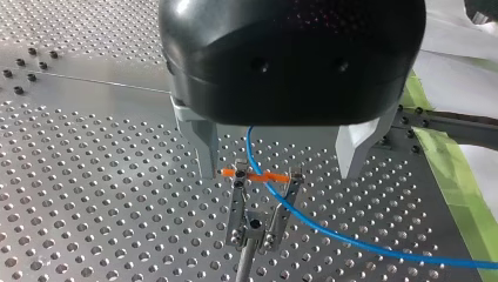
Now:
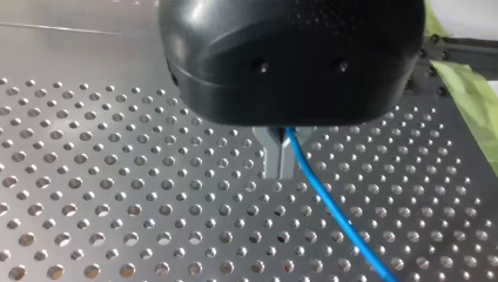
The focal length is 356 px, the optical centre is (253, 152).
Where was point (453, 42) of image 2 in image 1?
[435, 115]
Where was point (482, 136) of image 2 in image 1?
[445, 185]
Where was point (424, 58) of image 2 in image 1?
[406, 124]
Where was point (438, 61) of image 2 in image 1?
[418, 127]
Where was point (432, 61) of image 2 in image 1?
[413, 127]
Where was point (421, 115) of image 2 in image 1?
[393, 165]
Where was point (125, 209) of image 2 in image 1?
[157, 202]
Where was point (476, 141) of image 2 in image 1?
[439, 188]
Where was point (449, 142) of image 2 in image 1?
[414, 186]
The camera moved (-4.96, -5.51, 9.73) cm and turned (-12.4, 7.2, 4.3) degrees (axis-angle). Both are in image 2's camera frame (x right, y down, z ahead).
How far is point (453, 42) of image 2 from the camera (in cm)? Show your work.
In image 1: (435, 115)
Lens distortion: small
Corrected for the turn = (435, 115) rotated by (12.4, -7.2, -4.3) degrees = (383, 26)
Parallax in x = 383 - 453 = -70 px
Pixels from centre = 383 - 253 = 130 px
Depth = (focal length · move right - pixels from centre · move ahead) / parallax = (356 · (-4.96) - 130 · 9.73) / (-70) = (-1765.76 - 1264.9) / (-70) = -3030.66 / (-70) = 43.3 cm
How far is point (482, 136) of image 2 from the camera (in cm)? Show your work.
In image 1: (445, 185)
Lens distortion: small
Corrected for the turn = (445, 185) rotated by (12.4, -7.2, -4.3) degrees = (391, 96)
Parallax in x = 391 - 482 = -91 px
Pixels from centre = 391 - 253 = 138 px
Depth = (focal length · move right - pixels from centre · move ahead) / parallax = (356 · (-4.96) - 138 · 9.73) / (-91) = (-1765.76 - 1342.74) / (-91) = -3108.5 / (-91) = 34.2 cm
